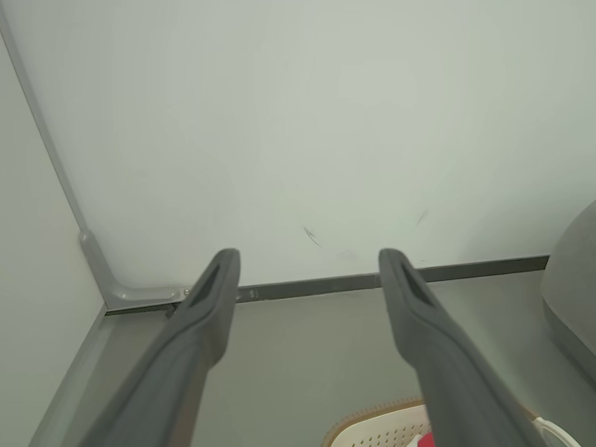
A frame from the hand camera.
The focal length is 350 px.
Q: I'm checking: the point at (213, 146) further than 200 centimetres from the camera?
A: no
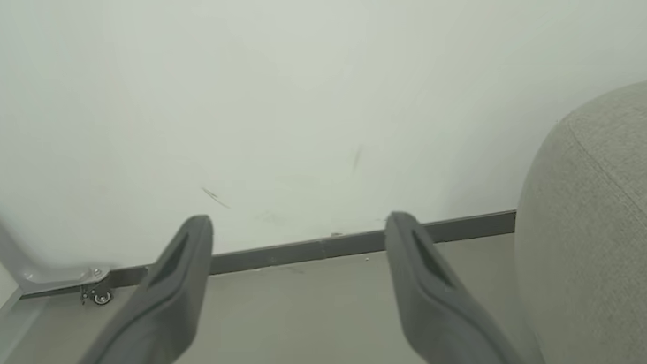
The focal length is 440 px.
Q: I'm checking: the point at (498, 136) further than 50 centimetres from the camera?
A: yes
